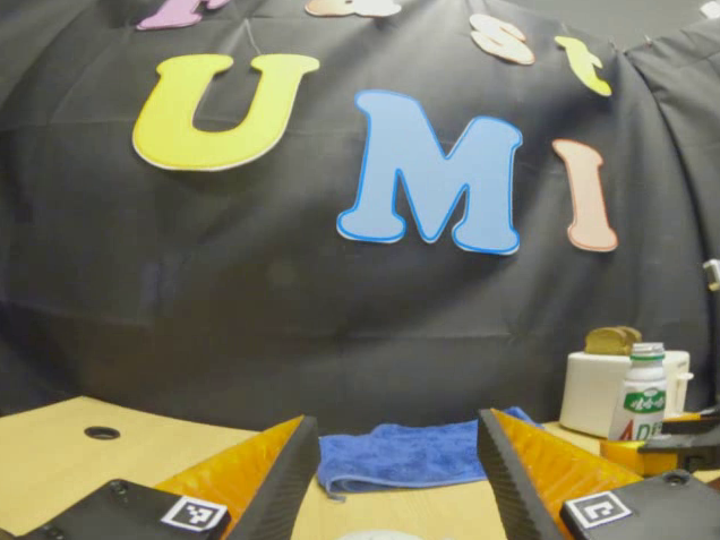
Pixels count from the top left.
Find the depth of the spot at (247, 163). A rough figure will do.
Estimated at 22 inches.
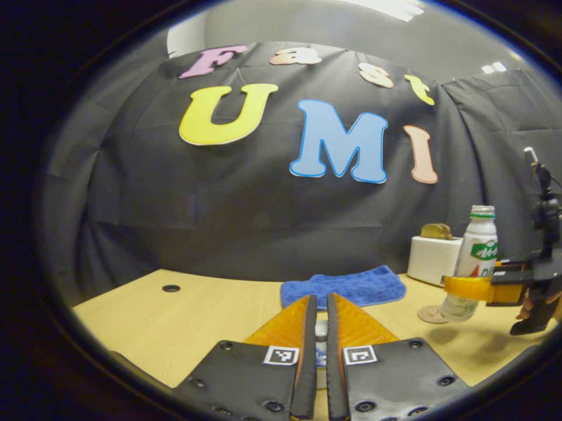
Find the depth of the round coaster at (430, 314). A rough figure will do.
Estimated at 10 inches.
